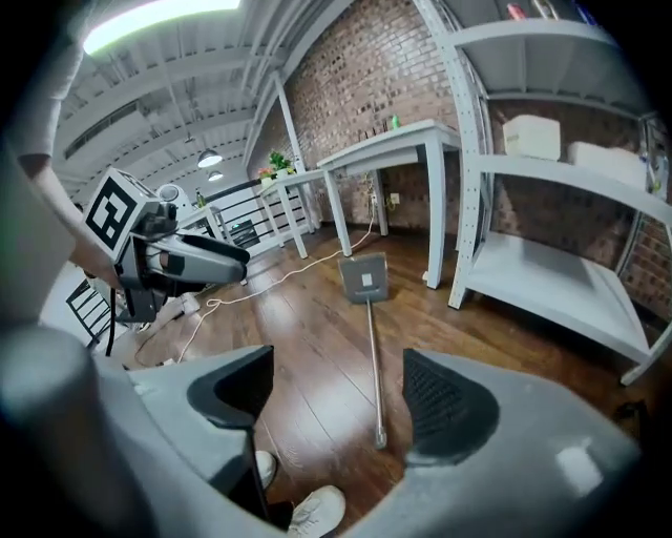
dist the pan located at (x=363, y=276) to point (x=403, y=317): 0.28 metres
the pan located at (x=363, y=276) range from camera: 0.82 metres
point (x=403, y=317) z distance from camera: 0.66 metres
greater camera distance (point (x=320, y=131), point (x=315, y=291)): Point (x=320, y=131)
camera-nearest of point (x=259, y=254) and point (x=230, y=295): Point (x=230, y=295)
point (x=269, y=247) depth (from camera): 2.21 metres
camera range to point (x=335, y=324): 0.73 metres
